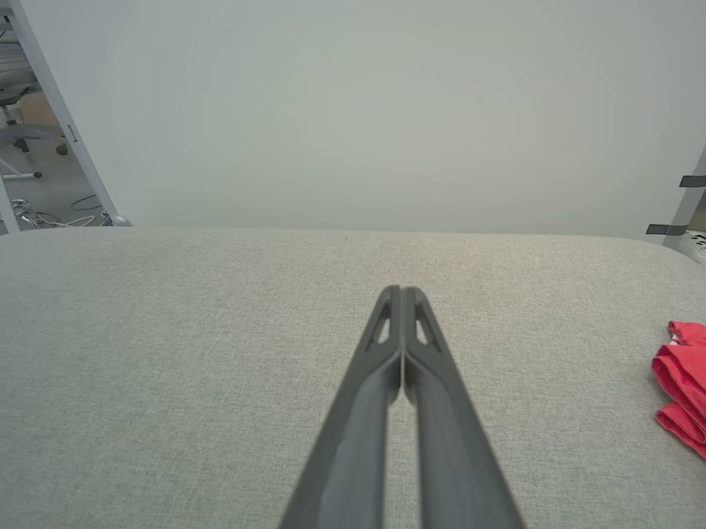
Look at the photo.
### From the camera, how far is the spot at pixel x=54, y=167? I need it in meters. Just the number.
2.280

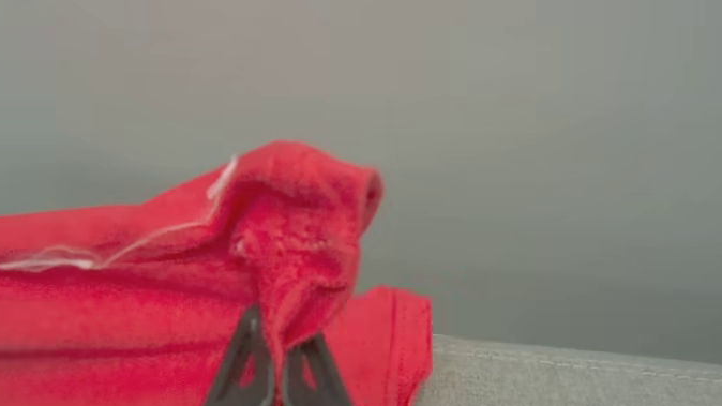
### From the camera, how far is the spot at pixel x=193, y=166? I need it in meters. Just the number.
0.378

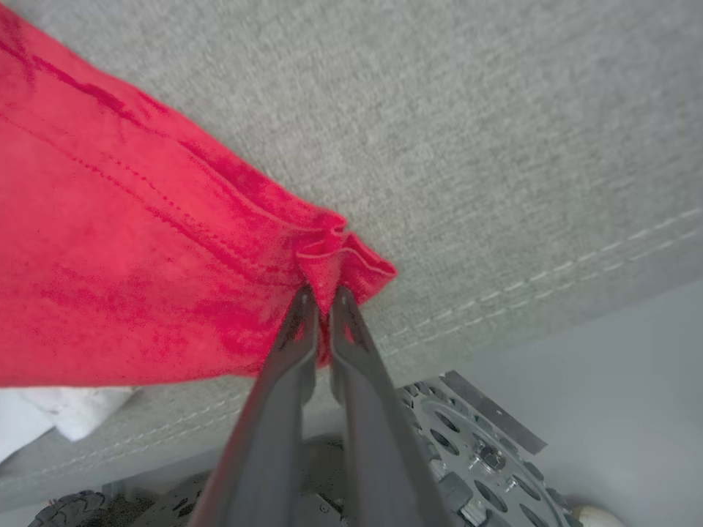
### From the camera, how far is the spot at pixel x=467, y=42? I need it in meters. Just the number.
0.097

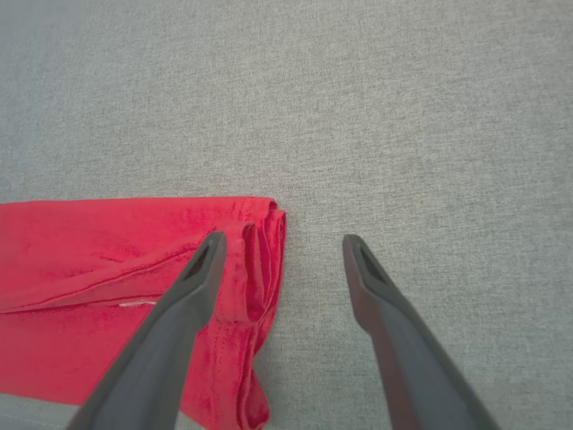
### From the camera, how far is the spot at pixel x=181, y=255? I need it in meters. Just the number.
0.160

